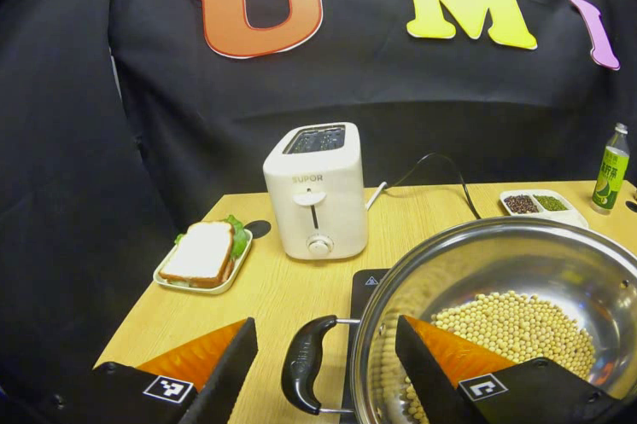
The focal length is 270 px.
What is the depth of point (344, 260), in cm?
36.2
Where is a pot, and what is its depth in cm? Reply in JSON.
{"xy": [547, 258], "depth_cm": 19.5}
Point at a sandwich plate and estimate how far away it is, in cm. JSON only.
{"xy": [220, 288], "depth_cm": 31.0}
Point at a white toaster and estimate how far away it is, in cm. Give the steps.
Location: (312, 163)
Edges: (269, 196), (363, 188)
Span in pixels = sqrt((363 - 269)^2 + (196 - 188)^2) = 94 px
True span: about 11.2 cm
Distance = focal length * true span / span in pixels = 270 * 11.2 / 94 = 32.2 cm
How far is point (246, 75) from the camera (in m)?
0.486
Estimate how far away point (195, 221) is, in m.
0.677
